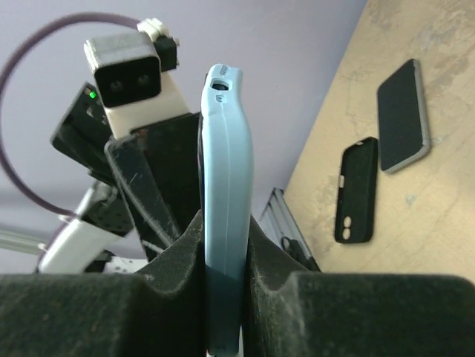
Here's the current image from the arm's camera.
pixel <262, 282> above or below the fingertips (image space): below
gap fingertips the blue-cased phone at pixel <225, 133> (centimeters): 7.2
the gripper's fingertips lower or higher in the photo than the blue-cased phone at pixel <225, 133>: lower
